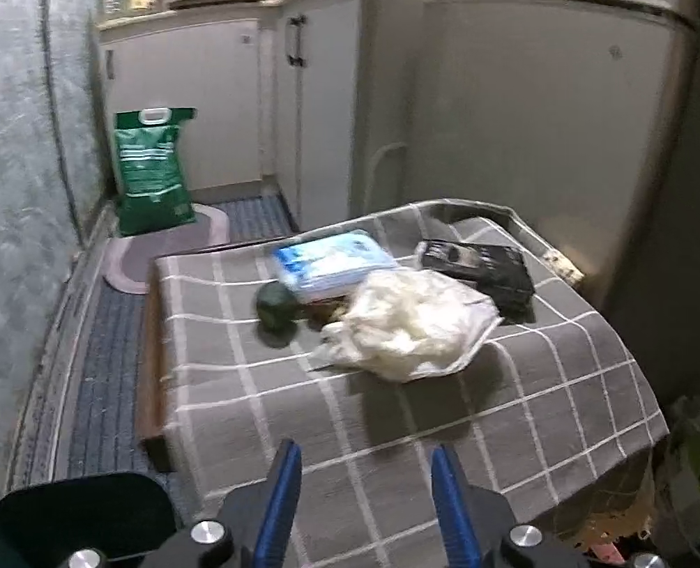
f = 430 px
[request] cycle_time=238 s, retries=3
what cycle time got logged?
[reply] The cycle time logged was 238 s.
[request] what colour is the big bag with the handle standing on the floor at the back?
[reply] It's green.
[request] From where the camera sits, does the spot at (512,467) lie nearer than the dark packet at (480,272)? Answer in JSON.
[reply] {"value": true}
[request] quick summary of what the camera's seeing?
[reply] A gripper is facing a cloth-covered surface with a few packets and a crumpled white bag on it, with cupboards and a standing bag behind.
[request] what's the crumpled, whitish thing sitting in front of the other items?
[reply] It's a crumpled plastic bag.
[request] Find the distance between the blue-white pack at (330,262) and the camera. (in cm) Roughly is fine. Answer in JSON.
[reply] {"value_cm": 28}
